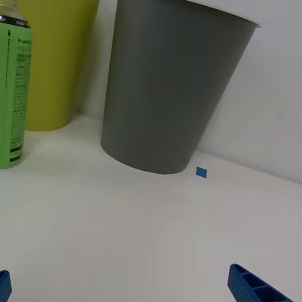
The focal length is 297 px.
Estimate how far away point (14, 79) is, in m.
0.312
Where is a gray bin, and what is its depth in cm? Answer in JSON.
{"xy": [170, 85], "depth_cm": 38.3}
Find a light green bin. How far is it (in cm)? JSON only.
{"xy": [53, 47], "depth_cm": 41.9}
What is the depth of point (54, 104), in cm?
48.1
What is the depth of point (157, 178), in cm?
44.6
